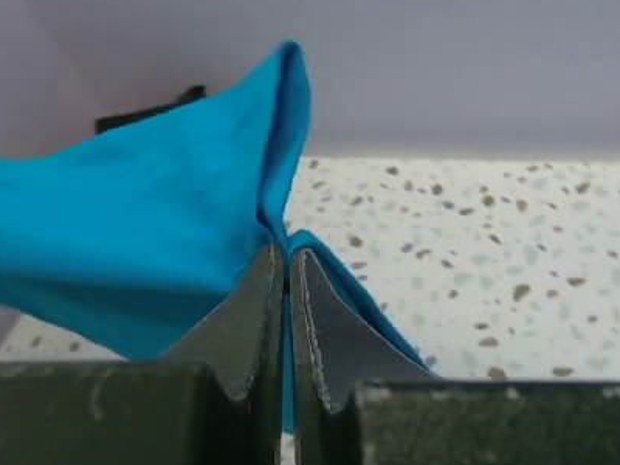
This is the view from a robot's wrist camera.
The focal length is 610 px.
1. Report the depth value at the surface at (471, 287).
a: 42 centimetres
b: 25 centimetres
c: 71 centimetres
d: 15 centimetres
c
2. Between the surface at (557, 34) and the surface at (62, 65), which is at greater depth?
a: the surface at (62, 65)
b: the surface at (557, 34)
a
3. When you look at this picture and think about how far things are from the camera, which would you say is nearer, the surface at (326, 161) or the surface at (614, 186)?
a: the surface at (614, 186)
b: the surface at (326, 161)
a
